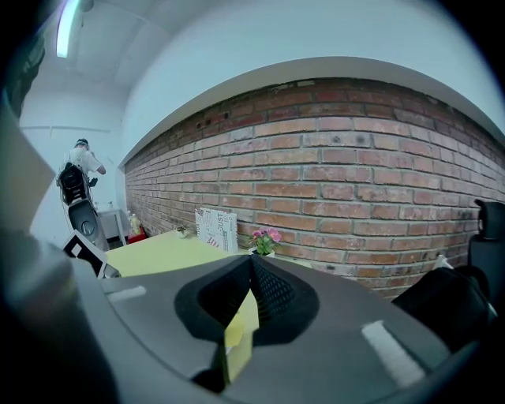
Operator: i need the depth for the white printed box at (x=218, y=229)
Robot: I'd say 511 millimetres.
